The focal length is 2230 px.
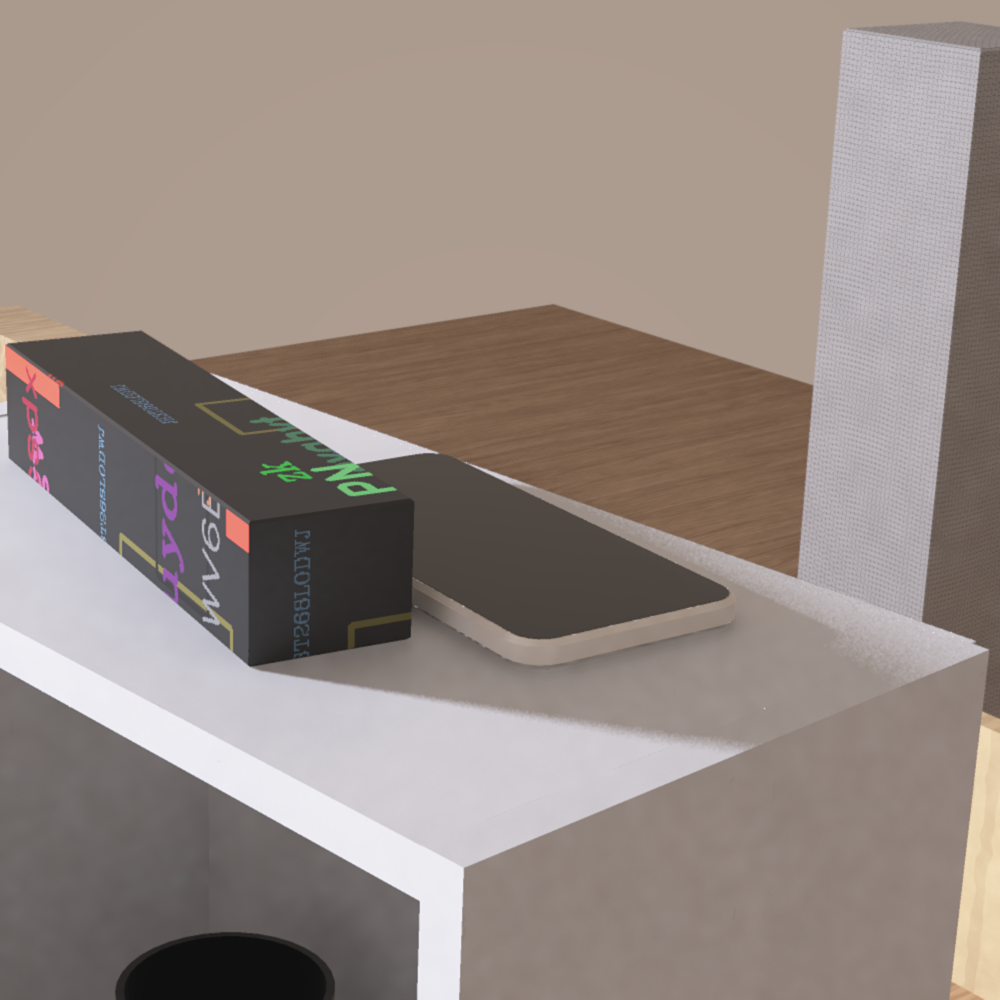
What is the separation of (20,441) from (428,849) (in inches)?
11.48

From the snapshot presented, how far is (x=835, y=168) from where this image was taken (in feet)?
11.412

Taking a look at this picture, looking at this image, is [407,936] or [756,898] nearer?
[756,898]

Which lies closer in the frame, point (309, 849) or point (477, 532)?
point (477, 532)

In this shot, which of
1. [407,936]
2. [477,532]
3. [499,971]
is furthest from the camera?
[407,936]

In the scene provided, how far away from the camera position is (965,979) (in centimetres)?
161.4

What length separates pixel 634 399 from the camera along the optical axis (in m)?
6.113

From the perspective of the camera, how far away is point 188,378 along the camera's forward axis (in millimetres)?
689

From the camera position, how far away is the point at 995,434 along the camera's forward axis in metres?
3.491

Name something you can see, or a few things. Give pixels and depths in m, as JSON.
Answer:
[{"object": "phone", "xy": [539, 571], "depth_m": 0.628}]

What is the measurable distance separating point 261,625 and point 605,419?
5.359 metres

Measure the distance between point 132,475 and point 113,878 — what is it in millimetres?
289

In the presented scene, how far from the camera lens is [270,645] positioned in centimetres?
57.6

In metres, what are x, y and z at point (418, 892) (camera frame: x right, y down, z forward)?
(-0.018, 0.086, 0.489)

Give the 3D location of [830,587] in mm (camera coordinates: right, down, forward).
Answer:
(540, 143, 3643)

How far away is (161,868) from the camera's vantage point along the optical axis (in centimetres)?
88.8

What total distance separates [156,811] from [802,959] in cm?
36.9

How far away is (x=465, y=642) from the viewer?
1.960 feet
